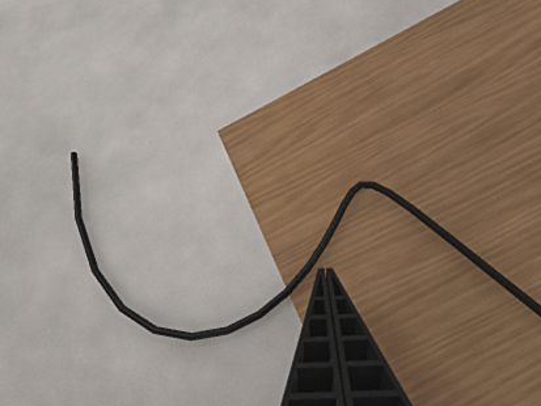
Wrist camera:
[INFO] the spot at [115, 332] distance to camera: 8.2 in.
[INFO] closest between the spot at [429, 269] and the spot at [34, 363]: The spot at [429, 269].
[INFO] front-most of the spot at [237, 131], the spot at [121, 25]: The spot at [237, 131].
